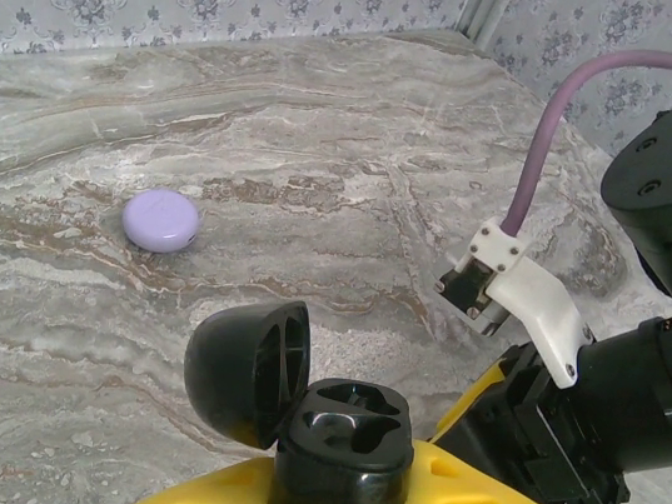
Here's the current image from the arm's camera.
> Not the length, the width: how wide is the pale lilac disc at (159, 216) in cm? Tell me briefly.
Something like 4.8 cm.
